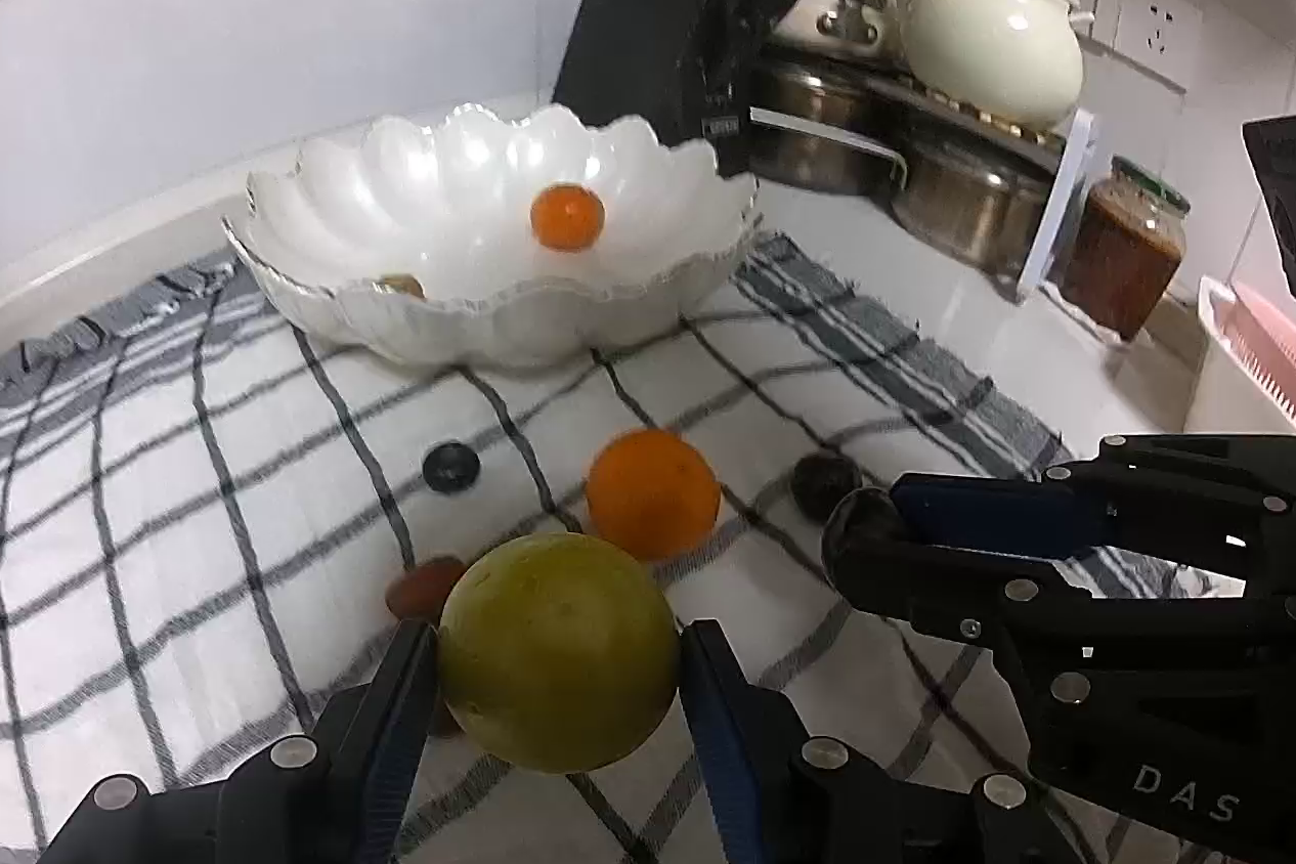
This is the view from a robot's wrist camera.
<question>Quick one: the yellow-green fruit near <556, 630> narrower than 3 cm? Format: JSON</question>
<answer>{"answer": false}</answer>
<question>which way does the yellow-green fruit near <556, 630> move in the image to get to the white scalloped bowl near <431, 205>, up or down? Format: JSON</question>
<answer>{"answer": "up"}</answer>
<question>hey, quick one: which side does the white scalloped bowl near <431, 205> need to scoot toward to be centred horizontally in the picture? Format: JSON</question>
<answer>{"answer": "right"}</answer>
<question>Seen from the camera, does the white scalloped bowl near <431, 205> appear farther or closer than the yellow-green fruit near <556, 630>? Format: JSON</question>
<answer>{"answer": "farther"}</answer>
